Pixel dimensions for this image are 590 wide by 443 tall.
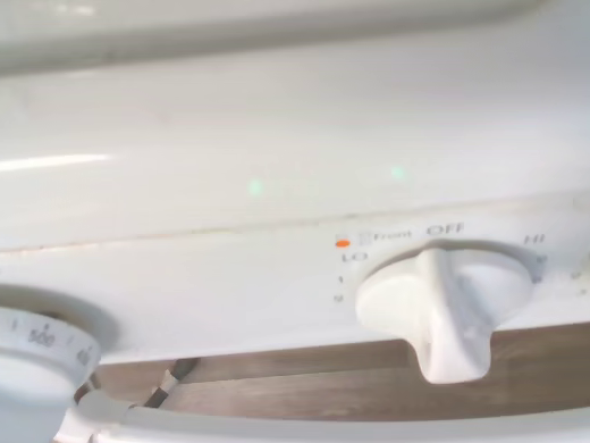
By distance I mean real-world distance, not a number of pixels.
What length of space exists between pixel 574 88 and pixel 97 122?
0.326 feet

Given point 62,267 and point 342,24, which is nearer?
point 342,24

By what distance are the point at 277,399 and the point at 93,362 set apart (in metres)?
0.881

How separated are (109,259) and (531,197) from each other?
0.345 ft

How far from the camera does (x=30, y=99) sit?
14.6cm

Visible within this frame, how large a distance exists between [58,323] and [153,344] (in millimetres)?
45

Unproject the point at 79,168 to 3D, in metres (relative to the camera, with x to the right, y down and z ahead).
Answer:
(-0.046, -0.011, 0.148)

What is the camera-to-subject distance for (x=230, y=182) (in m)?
0.151

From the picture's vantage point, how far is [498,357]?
3.386 ft

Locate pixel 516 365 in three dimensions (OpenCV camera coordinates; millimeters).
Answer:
(339, 219, 1029)

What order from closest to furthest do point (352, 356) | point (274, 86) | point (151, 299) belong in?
point (274, 86)
point (151, 299)
point (352, 356)

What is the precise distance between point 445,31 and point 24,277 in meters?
0.121

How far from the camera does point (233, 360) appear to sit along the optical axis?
106.3 cm

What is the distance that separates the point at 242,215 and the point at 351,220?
0.026 meters

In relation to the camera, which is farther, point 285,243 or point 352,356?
point 352,356

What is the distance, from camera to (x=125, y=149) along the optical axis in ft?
0.478

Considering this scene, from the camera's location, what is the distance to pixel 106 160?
0.483ft

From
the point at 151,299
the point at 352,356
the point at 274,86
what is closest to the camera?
the point at 274,86

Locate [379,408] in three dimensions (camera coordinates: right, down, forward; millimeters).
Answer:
(130, 286, 1041)

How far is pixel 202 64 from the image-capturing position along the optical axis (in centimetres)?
14.4

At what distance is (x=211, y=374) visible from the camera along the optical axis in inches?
41.91

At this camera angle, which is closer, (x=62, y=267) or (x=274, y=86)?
(x=274, y=86)

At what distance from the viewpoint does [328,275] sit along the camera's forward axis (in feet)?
0.620
